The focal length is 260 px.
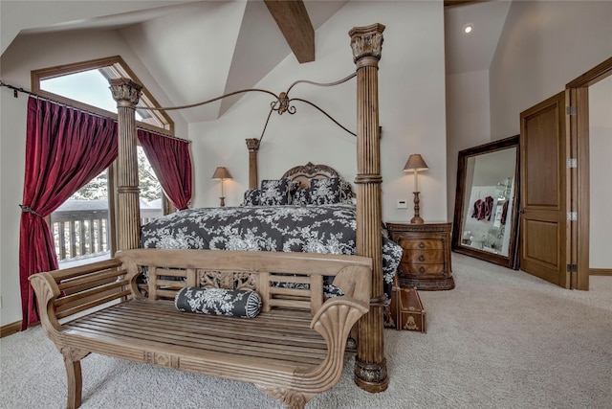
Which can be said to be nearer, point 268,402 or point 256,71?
point 268,402

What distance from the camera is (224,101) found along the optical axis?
4113 millimetres

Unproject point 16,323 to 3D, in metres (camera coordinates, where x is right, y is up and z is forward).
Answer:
(-2.50, -1.03, 2.26)

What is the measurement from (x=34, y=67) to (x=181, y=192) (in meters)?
2.11

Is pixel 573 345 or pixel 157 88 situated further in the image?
pixel 157 88

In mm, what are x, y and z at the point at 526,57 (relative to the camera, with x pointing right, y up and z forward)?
(3090, 2051, 3664)

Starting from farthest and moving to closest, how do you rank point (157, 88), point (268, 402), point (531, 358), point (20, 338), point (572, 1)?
point (157, 88), point (572, 1), point (20, 338), point (531, 358), point (268, 402)

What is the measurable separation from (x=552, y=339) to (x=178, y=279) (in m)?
2.72

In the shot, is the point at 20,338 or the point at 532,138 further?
the point at 532,138

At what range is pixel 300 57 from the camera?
3875 mm

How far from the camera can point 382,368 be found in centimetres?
145

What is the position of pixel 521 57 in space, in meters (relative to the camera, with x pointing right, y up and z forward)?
(3.10, 2.10, 3.76)

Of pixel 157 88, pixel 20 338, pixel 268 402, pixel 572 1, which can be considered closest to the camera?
pixel 268 402

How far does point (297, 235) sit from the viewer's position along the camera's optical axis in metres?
1.63

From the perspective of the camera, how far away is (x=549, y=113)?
3.03m

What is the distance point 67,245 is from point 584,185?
5.69 meters

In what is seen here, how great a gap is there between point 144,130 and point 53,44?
3.86ft

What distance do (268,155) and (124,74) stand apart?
2.16 m

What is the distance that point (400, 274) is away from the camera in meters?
3.02

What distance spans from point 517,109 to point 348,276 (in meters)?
4.21

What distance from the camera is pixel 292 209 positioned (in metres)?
1.96

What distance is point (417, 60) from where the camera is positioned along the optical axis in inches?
141

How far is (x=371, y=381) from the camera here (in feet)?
4.69
